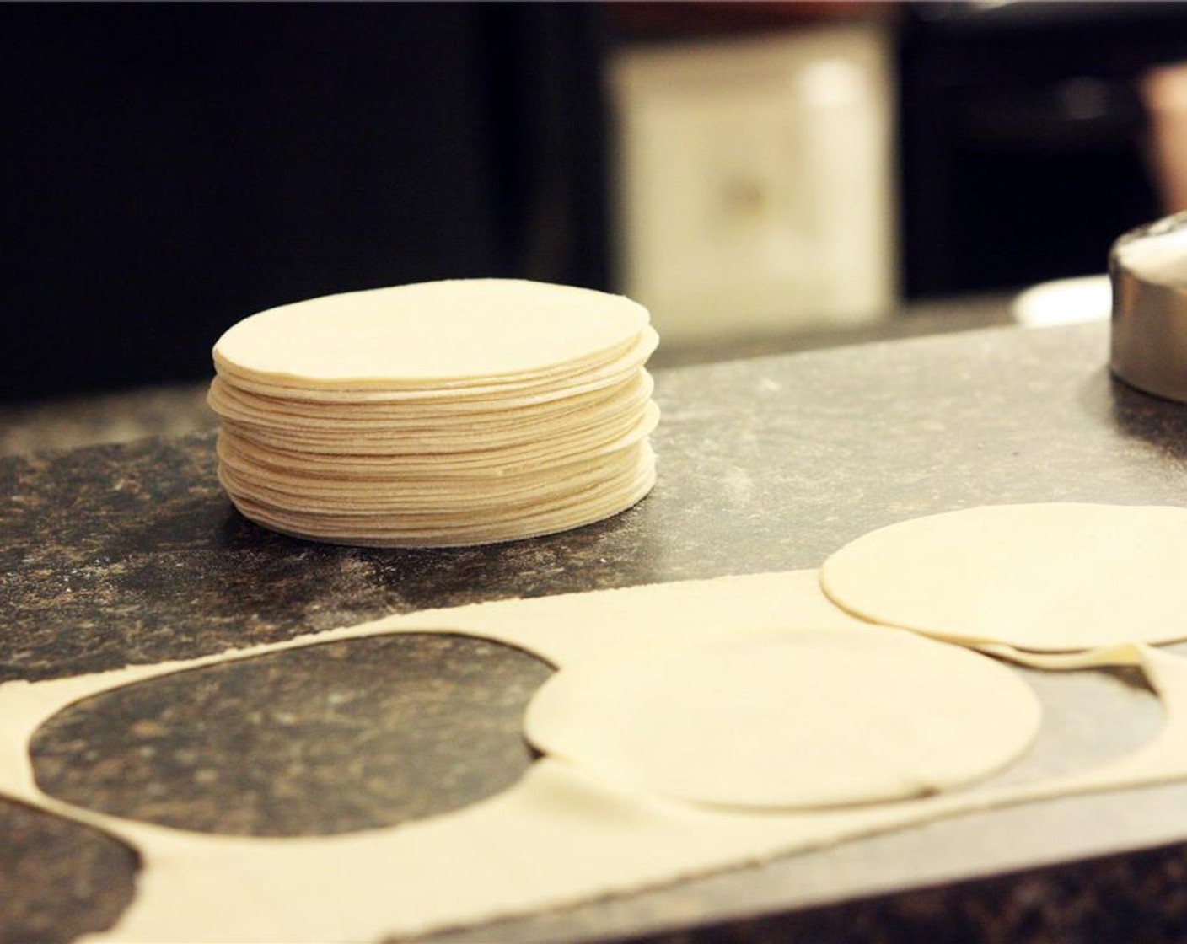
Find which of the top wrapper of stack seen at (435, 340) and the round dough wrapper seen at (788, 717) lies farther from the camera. top wrapper of stack
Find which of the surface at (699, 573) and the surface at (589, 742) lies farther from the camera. surface at (699, 573)
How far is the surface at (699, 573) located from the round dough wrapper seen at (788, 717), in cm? 7.7
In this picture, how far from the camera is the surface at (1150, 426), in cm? 63.1
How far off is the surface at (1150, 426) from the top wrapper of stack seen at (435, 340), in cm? 17.5
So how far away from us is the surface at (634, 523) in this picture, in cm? 57.8
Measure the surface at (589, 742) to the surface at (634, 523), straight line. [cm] 11.7
